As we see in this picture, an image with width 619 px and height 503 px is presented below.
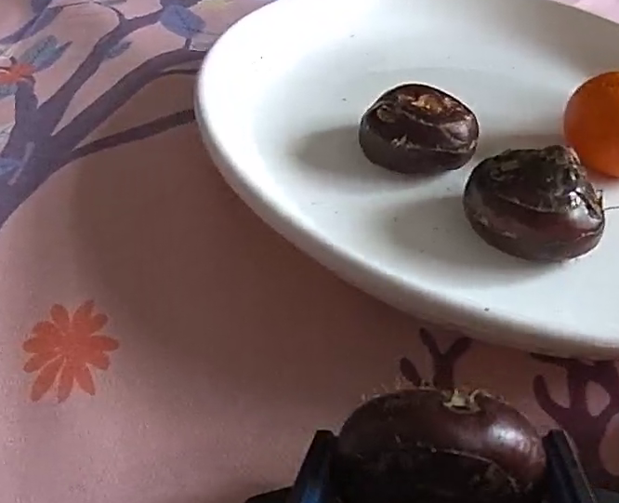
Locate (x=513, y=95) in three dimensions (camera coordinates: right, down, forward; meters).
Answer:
(0.095, -0.077, 0.256)

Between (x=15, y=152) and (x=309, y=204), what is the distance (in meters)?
0.144

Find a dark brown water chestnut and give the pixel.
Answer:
(438, 485)

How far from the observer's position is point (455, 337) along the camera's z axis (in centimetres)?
16.1

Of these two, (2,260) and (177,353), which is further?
(2,260)

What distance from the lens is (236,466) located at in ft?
0.439

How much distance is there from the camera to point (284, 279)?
176mm

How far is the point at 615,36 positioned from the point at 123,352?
11.56 inches

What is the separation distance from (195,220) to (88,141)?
0.077 metres

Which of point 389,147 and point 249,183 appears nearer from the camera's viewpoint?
point 249,183

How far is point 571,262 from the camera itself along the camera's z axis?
174 millimetres

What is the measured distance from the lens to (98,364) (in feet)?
0.507

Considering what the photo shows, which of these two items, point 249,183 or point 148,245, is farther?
point 148,245

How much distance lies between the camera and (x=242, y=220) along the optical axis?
0.639ft

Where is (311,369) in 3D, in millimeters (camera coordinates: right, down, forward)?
(0, 32, 154)

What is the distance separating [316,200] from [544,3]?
207 mm

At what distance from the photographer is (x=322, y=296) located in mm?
172

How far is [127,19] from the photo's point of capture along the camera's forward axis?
322mm
